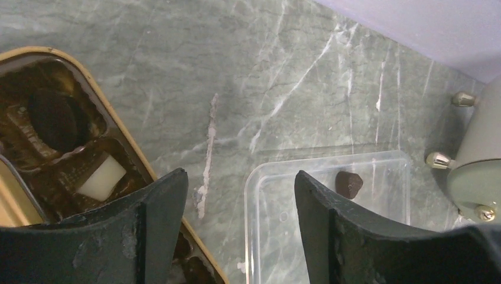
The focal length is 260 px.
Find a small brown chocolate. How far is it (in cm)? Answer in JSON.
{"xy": [348, 180], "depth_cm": 28.2}
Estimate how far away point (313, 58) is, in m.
0.269
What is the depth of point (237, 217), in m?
0.229
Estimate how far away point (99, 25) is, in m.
0.173
